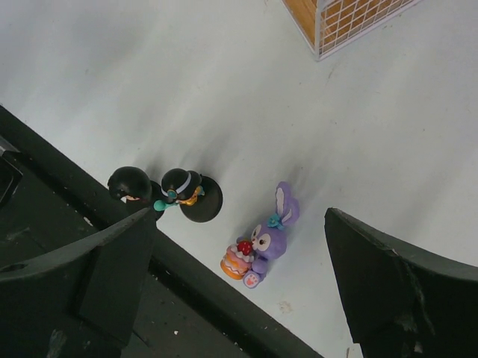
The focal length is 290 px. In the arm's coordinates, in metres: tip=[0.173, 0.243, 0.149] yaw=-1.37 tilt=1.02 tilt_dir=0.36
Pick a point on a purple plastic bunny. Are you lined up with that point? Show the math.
Purple plastic bunny: at (269, 238)
Going straight down, the gripper lands at: (274, 213)
Error right in the image ≈ -0.002 m
Error up in the image ≈ -0.021 m
Image right, in the arm's axes = (cos(yaw), sin(yaw)) = (cos(-1.37), sin(-1.37)) = (0.199, -0.980)
Image up, in the arm's axes = (-sin(yaw), cos(yaw)) = (0.980, 0.199)
Move = error right × image right + error up × image up = -0.002 × (0.199, -0.980) + (-0.021) × (0.980, 0.199) = (-0.021, -0.002) m
Target = tip + move = (0.173, 0.243) + (-0.021, -0.002) = (0.152, 0.241) m
Distance to move = √((-0.021)² + (-0.002)²) = 0.021 m
Lined up (within 0.02 m)? 0.021 ≥ 0.02, so no
